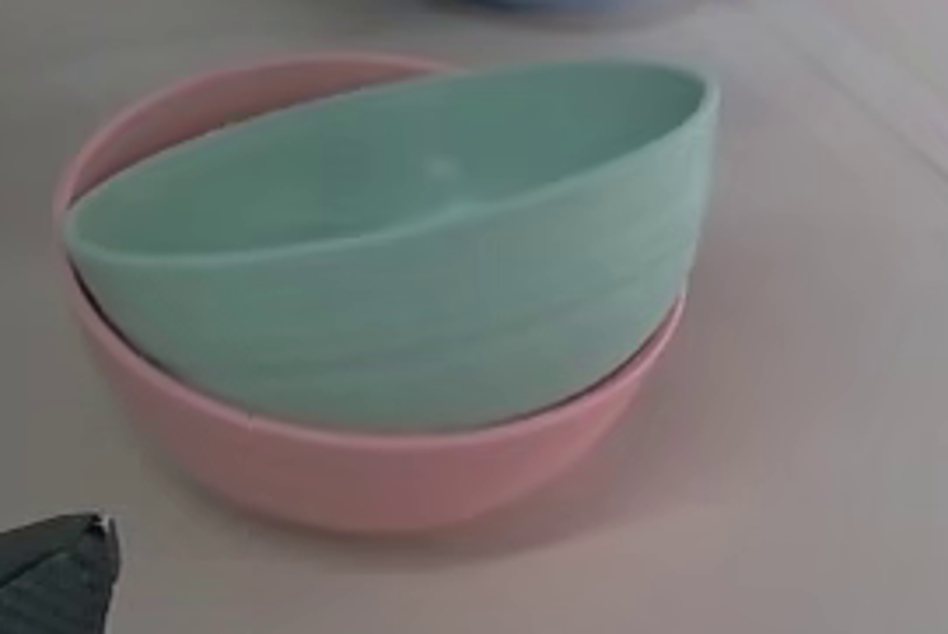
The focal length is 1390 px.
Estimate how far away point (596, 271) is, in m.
0.259
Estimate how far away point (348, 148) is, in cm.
32.9
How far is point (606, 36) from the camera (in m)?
0.451
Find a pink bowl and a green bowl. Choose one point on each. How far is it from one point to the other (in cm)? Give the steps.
Pink bowl: at (316, 478), depth: about 27.0 cm
Green bowl: at (432, 253), depth: about 24.2 cm
Offset across the image: about 4.7 cm
Depth offset = 27.0 - 24.2 = 2.8 cm
Distance = sqrt(offset across the image^2 + depth offset^2) = sqrt(4.7^2 + 2.8^2) = 5.5 cm
